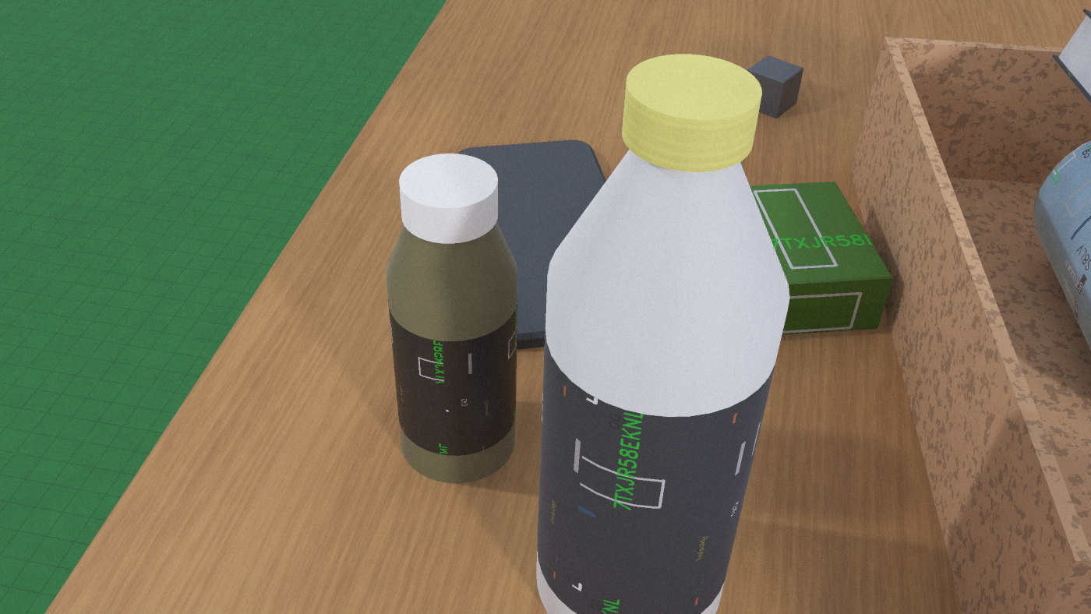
**Question:** Is the cube located at (777, 85) less than 400mm out from the lens? Return JSON.
**Answer:** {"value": false}

**Question:** For this image, determine the depth of the point at (977, 107). Measure in millimetres. Return JSON.
**Answer:** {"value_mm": 512}

**Question:** Which lies at a shorter distance from the camera: the point at (421, 375) or the point at (695, 421)? Return JSON.
**Answer:** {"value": "point at (695, 421)"}

**Question:** Tell me the distance between the camera and the bottle located at (453, 321). Measure in millimetres. Return JSON.
**Answer:** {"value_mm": 329}

**Question:** Depth estimate for the point at (407, 10), please. Measure in millimetres. Return JSON.
**Answer:** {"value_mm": 2622}

**Question:** Which of the point at (1085, 314) and the point at (681, 128) is the camera farther from? Return JSON.
**Answer:** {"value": "point at (1085, 314)"}

**Question:** Need depth of the point at (655, 392) from the camera. Measure in millimetres. Return JSON.
**Answer:** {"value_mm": 252}

